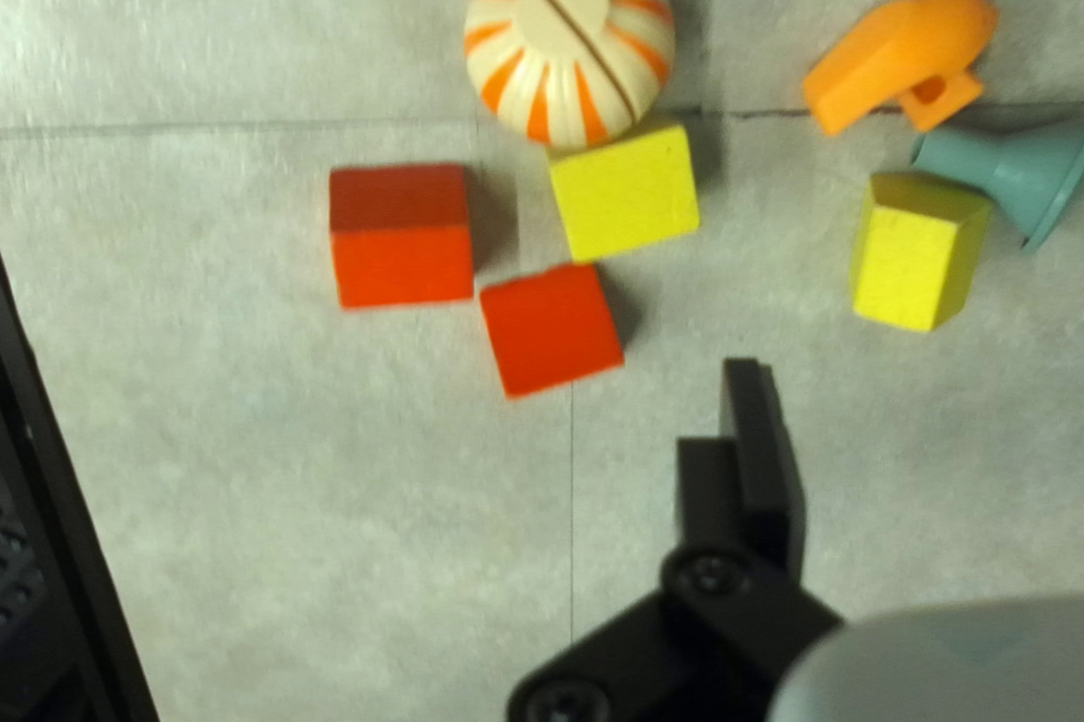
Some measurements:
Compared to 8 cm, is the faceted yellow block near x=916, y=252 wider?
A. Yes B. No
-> B
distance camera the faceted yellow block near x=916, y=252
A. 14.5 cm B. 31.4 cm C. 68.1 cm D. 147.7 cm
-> B
